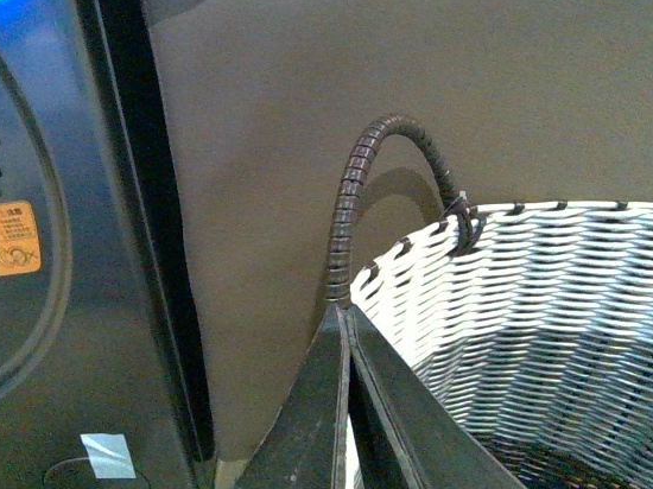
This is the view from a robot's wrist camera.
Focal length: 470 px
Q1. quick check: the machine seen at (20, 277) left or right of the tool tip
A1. Left

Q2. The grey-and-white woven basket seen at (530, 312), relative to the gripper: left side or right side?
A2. Right

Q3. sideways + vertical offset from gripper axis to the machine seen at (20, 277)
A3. 0.203 metres left, 0.140 metres down

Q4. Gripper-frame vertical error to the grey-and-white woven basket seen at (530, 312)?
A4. 0.173 metres down

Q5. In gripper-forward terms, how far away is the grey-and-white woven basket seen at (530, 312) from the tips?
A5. 0.191 metres

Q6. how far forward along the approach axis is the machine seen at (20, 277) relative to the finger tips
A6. 0.190 metres

